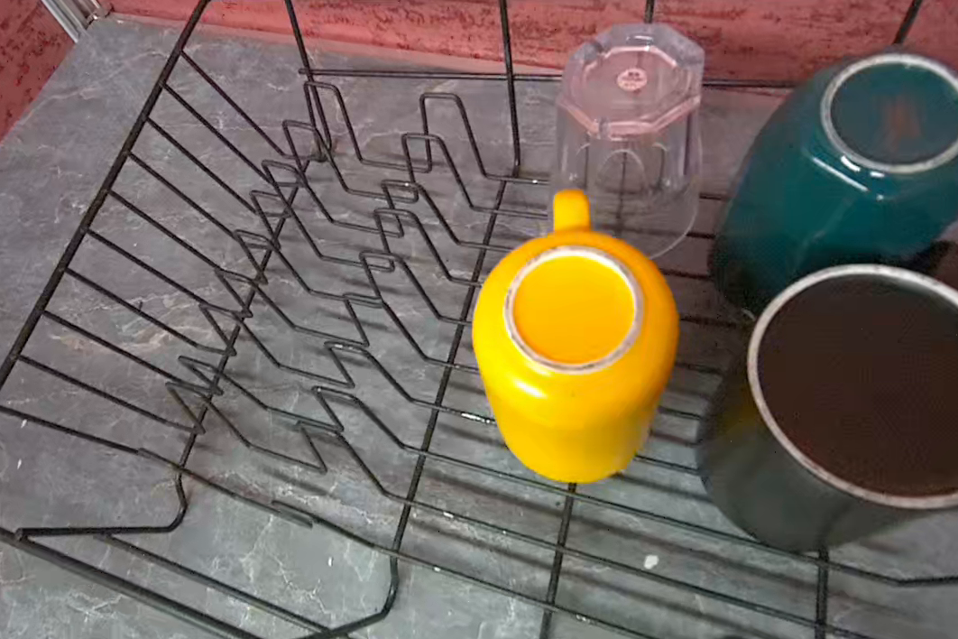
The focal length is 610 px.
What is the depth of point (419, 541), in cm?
33.7
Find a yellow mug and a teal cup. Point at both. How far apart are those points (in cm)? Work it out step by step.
Yellow mug: at (575, 326), depth ≈ 23.2 cm
Teal cup: at (864, 163), depth ≈ 21.5 cm
Offset in the image plane ≈ 11.1 cm
Depth offset = 23.2 − 21.5 = 1.7 cm
Straight-line distance = √(offset in the image plane² + depth offset²) = √(11.1² + 1.7²) = 11.2 cm
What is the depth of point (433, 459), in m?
0.354
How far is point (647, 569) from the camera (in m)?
0.302
